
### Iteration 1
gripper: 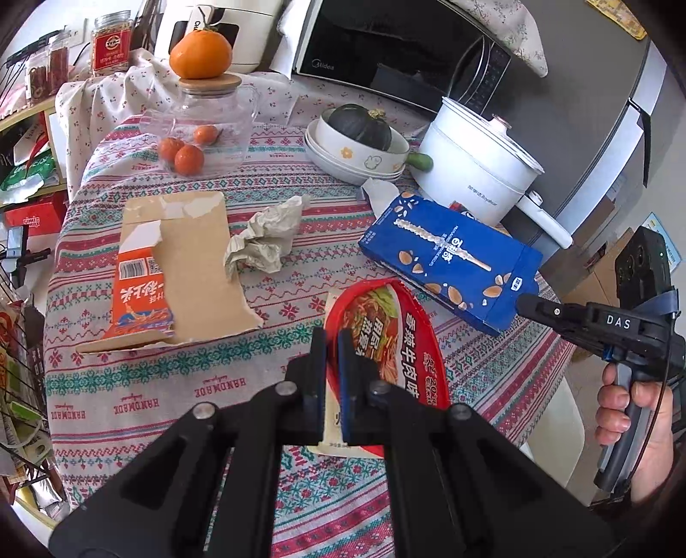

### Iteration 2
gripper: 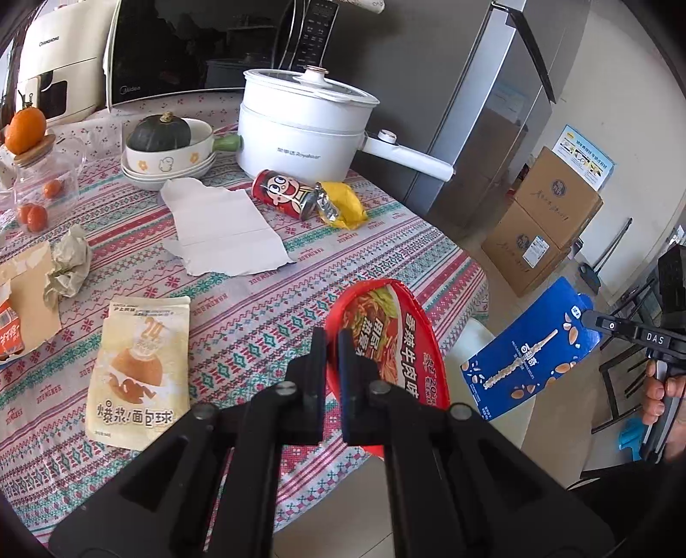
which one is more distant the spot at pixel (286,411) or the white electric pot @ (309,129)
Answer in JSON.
{"answer": "white electric pot @ (309,129)"}
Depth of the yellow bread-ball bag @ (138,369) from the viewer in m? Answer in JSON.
{"answer_m": 0.16}
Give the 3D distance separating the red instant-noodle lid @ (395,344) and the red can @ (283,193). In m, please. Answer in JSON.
{"answer_m": 0.26}
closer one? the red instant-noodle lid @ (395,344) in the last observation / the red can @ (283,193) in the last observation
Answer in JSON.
{"answer": "red instant-noodle lid"}
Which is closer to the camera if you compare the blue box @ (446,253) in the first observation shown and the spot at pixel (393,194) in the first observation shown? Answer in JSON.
{"answer": "blue box @ (446,253) in the first observation shown"}
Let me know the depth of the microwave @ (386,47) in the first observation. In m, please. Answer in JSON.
{"answer_m": 0.34}
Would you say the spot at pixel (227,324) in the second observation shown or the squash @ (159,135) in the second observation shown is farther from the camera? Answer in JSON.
{"answer": "squash @ (159,135) in the second observation shown"}
